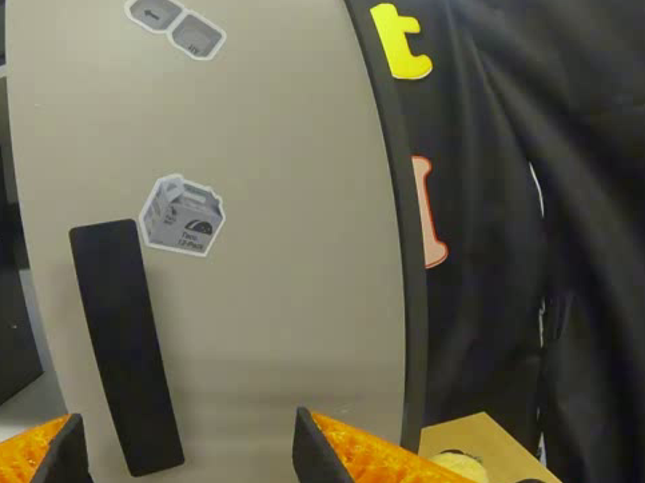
Say whether point (307, 124) is located less than 20 centimeters from the camera that shot this.
[1] No
[2] Yes
[1]
So how far is point (307, 124) from point (259, 447)?
[1] 6 centimeters
[2] 10 centimeters
[3] 17 centimeters
[4] 28 centimeters
[4]
What's the straight distance from point (422, 263) over to point (255, 223)?
[1] 2 centimeters
[2] 13 centimeters
[3] 3 centimeters
[4] 7 centimeters
[2]
Can you estimate how far point (186, 116) is from point (500, 203)?
[1] 65 centimeters
[2] 97 centimeters
[2]
For this image, determine the depth of point (500, 203).
[1] 28 centimeters
[2] 68 centimeters
[3] 105 centimeters
[4] 44 centimeters
[3]
